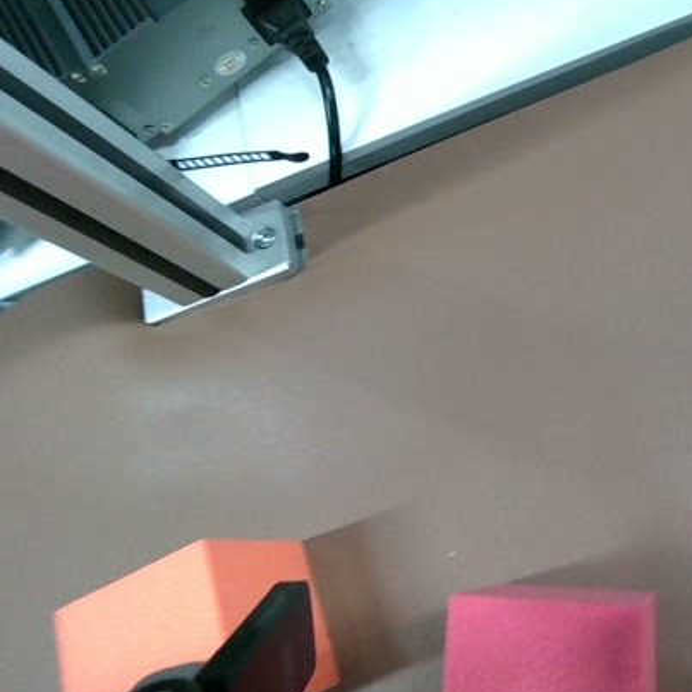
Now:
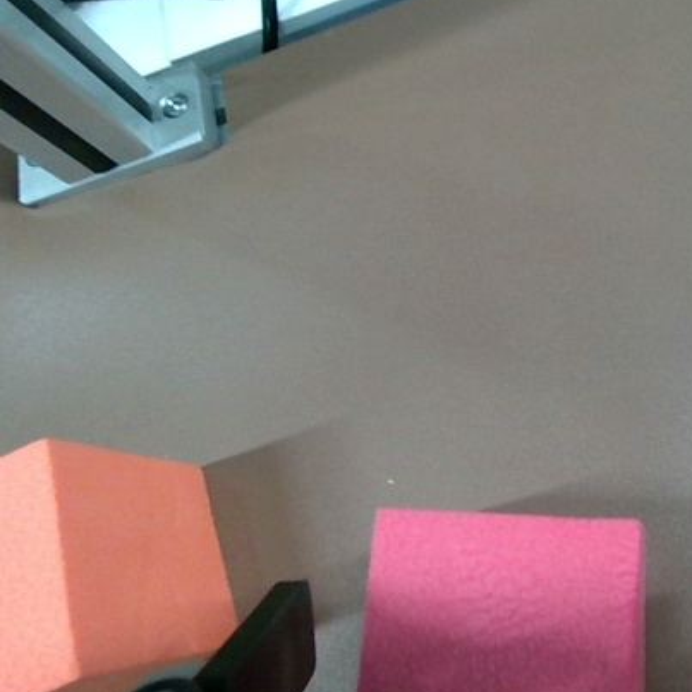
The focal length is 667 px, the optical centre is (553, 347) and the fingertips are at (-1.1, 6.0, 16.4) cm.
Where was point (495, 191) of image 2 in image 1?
[527, 308]
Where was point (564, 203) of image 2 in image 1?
[584, 317]
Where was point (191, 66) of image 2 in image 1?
[275, 203]
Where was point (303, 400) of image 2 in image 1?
[379, 487]
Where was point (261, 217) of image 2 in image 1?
[339, 332]
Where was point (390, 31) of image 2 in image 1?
[437, 166]
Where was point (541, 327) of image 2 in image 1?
[569, 423]
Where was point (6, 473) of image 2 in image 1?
[177, 566]
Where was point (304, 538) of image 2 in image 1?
[385, 599]
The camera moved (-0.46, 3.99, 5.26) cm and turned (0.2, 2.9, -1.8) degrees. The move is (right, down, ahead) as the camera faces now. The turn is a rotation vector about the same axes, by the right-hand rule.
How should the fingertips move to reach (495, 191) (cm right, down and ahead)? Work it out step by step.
Match in image 1: (527, 308)
Lens distortion: small
With the camera's turn undone = (527, 308) rotated by (-0.2, -2.9, 1.8) degrees = (494, 309)
Shift in y = 309 - 191 = 118 px
Pixels from centre = 309 - 347 = -38 px
Depth = (focal length * move down - pixels from centre * move ahead) / shift = (667 * 3.99 - (-38) * 5.26) / 118 = (2661.33 - (-199.88)) / 118 = 2861.21 / 118 = 24.2 cm
Right of the camera = (x - centre x) * depth / focal length = (495 - 553) * 24.2 / 667 = -2.1 cm
Down from the camera = (y - centre y) * depth / focal length = (191 - 347) * 24.2 / 667 = -5.7 cm
Offset = (right, down, depth) - fingertips = (-2.1, -5.7, 24.2) - (-1.1, 6.0, 16.4) = (-1.0, -11.7, 7.8) cm
Between the fingers? no
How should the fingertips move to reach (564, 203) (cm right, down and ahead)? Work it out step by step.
Match in image 1: (584, 317)
Lens distortion: small
With the camera's turn undone = (584, 317) rotated by (-0.2, -2.9, 1.8) degrees = (551, 320)
Shift in y = 320 - 203 = 117 px
Pixels from centre = 320 - 347 = -27 px
Depth = (focal length * move down - pixels from centre * move ahead) / shift = (667 * 3.99 - (-27) * 5.26) / 117 = (2661.33 - (-142.02)) / 117 = 2803.35 / 117 = 24.0 cm
Right of the camera = (x - centre x) * depth / focal length = (564 - 553) * 24.0 / 667 = 0.4 cm
Down from the camera = (y - centre y) * depth / focal length = (203 - 347) * 24.0 / 667 = -5.2 cm
Offset = (right, down, depth) - fingertips = (0.4, -5.2, 24.0) - (-1.1, 6.0, 16.4) = (1.5, -11.2, 7.6) cm
Between the fingers? no
